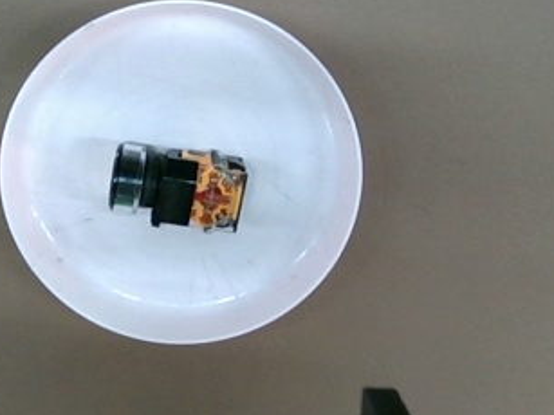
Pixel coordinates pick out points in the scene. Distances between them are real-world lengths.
How far is the point at (195,116) located from the point at (98,8)?
=> Around 7.4 cm
Does the camera see the point at (184,15) from a shorter distance than the point at (452,190)? (Y/N)
=> Y
Say how much deeper the point at (255,396) sits than the point at (195,116).
=> Around 6.2 cm
Give the depth of the point at (251,224) relative to the camera.
=> Around 38.3 cm
Please report the distance between the lens and the point at (98,8).
=> Around 33.7 cm
What distance separates the point at (255,396) from the point at (184,15)?
=> Around 22.4 cm
